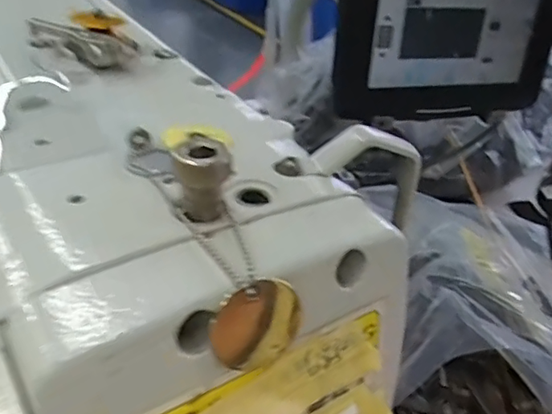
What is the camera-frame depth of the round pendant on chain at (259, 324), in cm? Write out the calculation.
Edges: (210, 325), (299, 324)
Actual size across the line of sight ~ 2.3 cm
Size in the image = sqrt((299 - 210)**2 + (325 - 324)**2) = 89 px
Focal length ~ 550 px
Depth = focal length * actual size / size in the image = 550 * 2.3 / 89 = 14.2 cm
